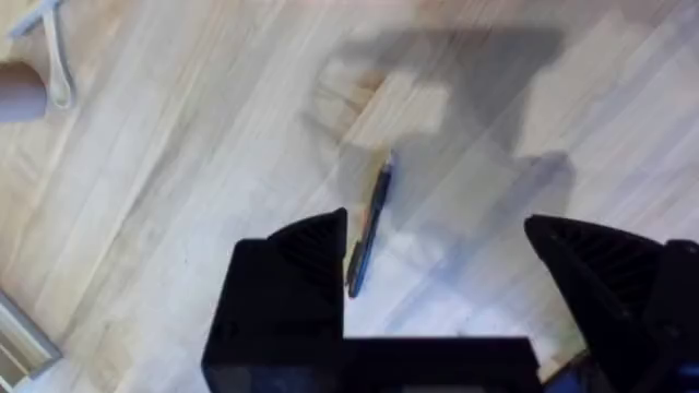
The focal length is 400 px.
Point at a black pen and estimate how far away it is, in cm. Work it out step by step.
Position in the image: (363, 246)
Opposite edges: (349, 295), (391, 151)
Span in the image = √((391 - 349)² + (295 - 151)²) = 150 px
Actual span ≈ 14.0 cm
Depth = focal length · actual span / span in the image = 400 · 14.0 / 150 = 37.3 cm
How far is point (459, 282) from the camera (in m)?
0.359
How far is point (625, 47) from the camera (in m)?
0.293
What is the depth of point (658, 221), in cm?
31.5
